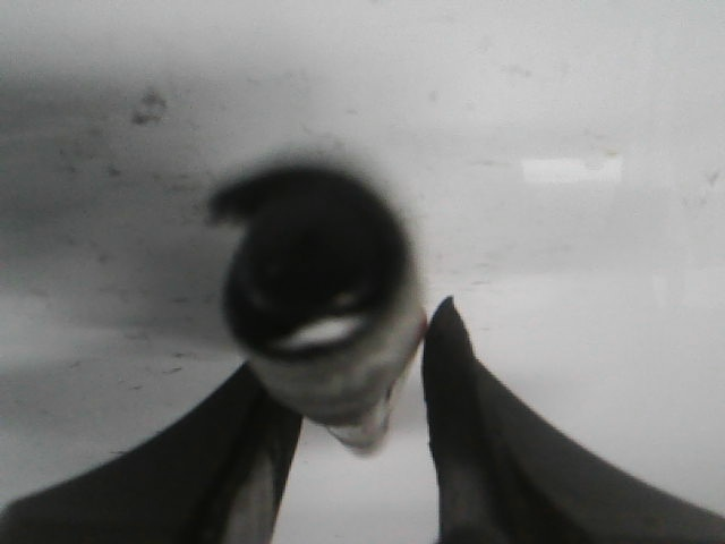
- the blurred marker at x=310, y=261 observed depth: 10.1 centimetres
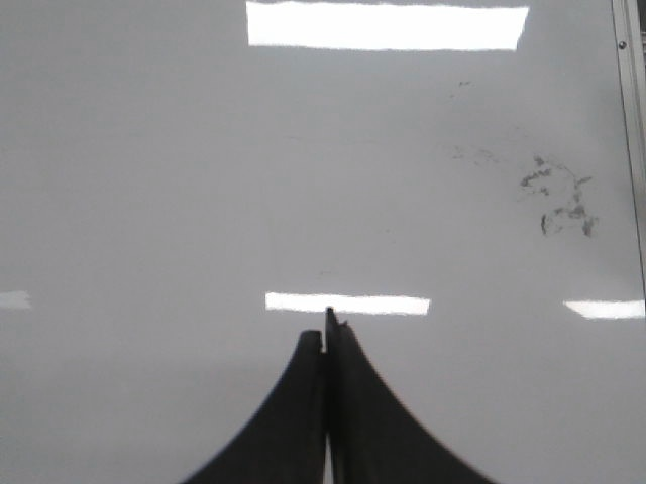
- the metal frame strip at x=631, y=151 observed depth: 36.5 centimetres
